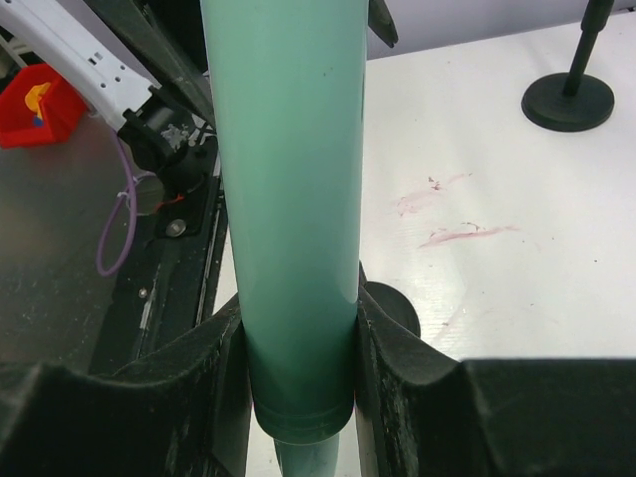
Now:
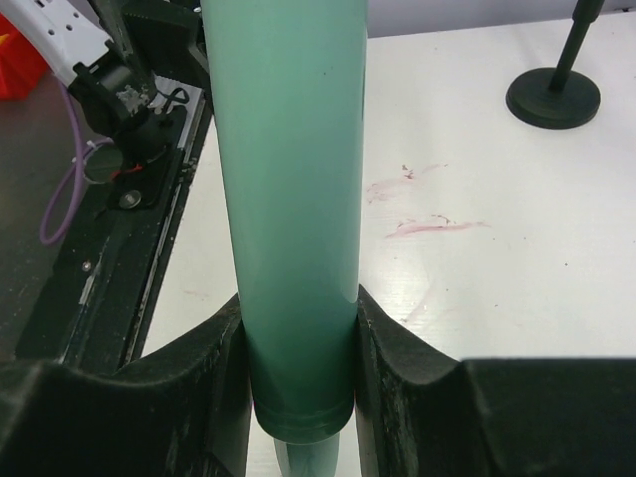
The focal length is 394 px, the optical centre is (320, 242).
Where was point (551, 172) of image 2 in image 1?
[572, 173]
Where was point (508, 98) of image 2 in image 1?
[523, 105]
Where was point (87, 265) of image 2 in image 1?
[143, 292]
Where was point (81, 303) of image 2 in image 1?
[142, 327]
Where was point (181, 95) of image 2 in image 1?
[210, 126]
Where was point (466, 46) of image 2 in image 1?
[478, 58]
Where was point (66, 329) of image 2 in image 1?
[130, 352]
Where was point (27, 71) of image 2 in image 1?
[68, 115]
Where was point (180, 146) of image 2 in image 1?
[215, 174]
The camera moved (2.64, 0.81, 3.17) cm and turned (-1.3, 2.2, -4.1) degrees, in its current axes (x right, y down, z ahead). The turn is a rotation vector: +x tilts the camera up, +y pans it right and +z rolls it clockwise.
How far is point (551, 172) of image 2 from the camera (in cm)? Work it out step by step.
Same point in image 1: (572, 173)
Lens distortion: small
Without the rotation = (572, 173) rotated by (1.3, -2.2, 4.1) degrees = (557, 183)
Parallax in y = 183 - 172 = 11 px
Pixels from centre = 183 - 242 = -59 px
Depth = (focal length * move down - pixels from centre * move ahead) / parallax = (394 * 0.81 - (-59) * 3.17) / 11 = (319.14 - (-187.03)) / 11 = 506.17 / 11 = 46.0 cm
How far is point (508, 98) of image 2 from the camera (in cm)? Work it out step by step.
Same point in image 1: (523, 105)
Lens distortion: small
Without the rotation = (523, 105) rotated by (1.3, -2.2, 4.1) degrees = (515, 112)
Parallax in y = 112 - 98 = 14 px
Pixels from centre = 112 - 242 = -130 px
Depth = (focal length * move down - pixels from centre * move ahead) / parallax = (394 * 0.81 - (-130) * 3.17) / 14 = (319.14 - (-412.1)) / 14 = 731.24 / 14 = 52.2 cm
